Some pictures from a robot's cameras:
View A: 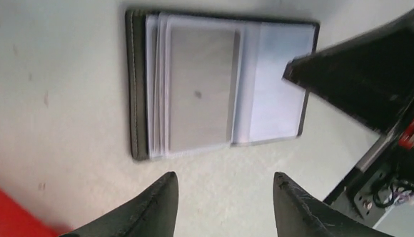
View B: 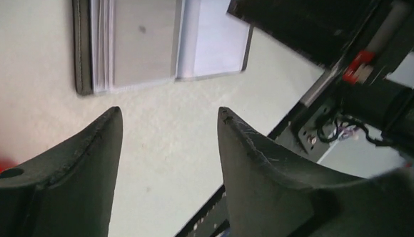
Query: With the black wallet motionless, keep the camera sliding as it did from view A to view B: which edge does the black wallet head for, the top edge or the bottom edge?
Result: The top edge
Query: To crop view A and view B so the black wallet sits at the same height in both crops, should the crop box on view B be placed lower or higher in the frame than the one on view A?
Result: Higher
